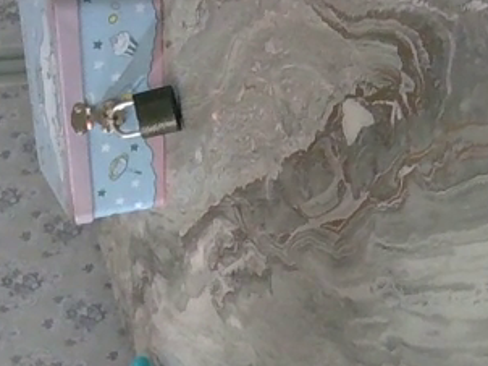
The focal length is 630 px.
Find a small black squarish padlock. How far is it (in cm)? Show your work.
Location: (152, 107)
Opposite edges: (74, 128), (178, 108)
Size in the image = sqrt((178 - 74)**2 + (128 - 108)**2) = 106 px
Actual size ~ 7.7 cm
Depth = focal length * actual size / size in the image = 630 * 7.7 / 106 = 45.8 cm
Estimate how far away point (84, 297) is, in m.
0.789
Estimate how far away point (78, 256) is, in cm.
80.4
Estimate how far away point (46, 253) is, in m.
0.792
